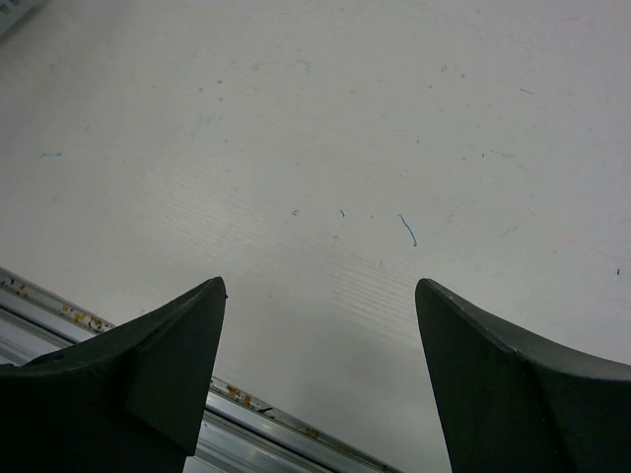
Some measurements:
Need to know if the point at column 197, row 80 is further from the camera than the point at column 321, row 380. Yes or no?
Yes.

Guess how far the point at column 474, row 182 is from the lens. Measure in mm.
264

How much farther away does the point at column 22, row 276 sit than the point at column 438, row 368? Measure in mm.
130

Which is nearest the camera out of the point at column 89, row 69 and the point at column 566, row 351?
point at column 566, row 351

